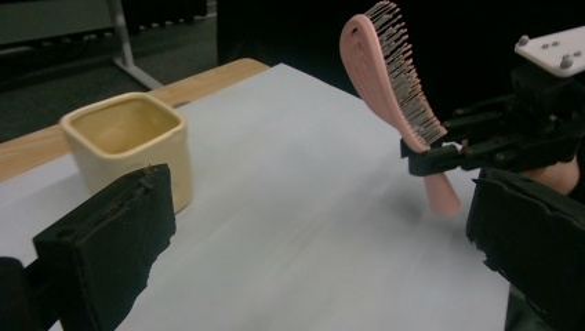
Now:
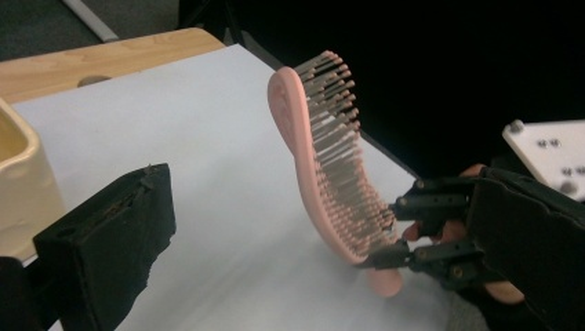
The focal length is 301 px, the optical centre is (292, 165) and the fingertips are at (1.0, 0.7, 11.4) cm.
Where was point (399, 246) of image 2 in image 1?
[449, 149]
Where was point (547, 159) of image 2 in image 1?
[550, 53]
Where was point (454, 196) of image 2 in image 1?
[489, 113]
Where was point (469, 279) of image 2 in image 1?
[511, 159]
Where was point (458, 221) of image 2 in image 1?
[499, 132]
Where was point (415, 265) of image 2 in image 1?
[466, 161]
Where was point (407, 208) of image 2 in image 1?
[452, 128]
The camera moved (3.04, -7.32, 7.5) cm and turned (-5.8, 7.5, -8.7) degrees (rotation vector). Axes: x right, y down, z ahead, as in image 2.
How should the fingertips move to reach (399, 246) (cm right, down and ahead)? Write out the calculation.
Match in image 1: (449, 149)
Lens distortion: small
Corrected for the turn = (449, 149) rotated by (5.8, -7.5, 8.7) degrees = (406, 140)
Shift in y = 140 - 246 = -106 px
Pixels from centre = 140 - 165 = -25 px
Depth = (focal length × move down - pixels from centre × move ahead) / shift = (301 × (-7.32) - (-25) × 7.5) / (-106) = (-2203.32 - (-187.5)) / (-106) = -2015.82 / (-106) = 19.0 cm
Right of the camera = (x - centre x) × depth / focal length = (399 - 292) × 19.0 / 301 = 6.8 cm
Down from the camera = (y - centre y) × depth / focal length = (246 - 165) × 19.0 / 301 = 5.1 cm
Offset = (right, down, depth) - fingertips = (6.8, 5.1, 19.0) - (1.0, 0.7, 11.4) = (5.8, 4.4, 7.6) cm
If I closed now, would that point be between the fingertips? no
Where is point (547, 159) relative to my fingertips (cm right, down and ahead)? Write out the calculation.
Match in image 1: (550, 53)
Lens distortion: small
Corrected for the turn = (550, 53) rotated by (5.8, -7.5, 8.7) degrees = (510, 66)
Shift in y = 66 - 159 = -93 px
Pixels from centre = 66 - 165 = -99 px
Depth = (focal length × move down - pixels from centre × move ahead) / shift = (301 × (-7.32) - (-99) × 7.5) / (-93) = (-2203.32 - (-742.5)) / (-93) = -1460.82 / (-93) = 15.7 cm
Right of the camera ≈ 13.5 cm
Down from the camera ≈ -0.4 cm
Offset = (right, down, depth) - fingertips = (13.5, -0.4, 15.7) - (1.0, 0.7, 11.4) = (12.5, -1.1, 4.3) cm
If I closed now, would that point be between the fingertips? no
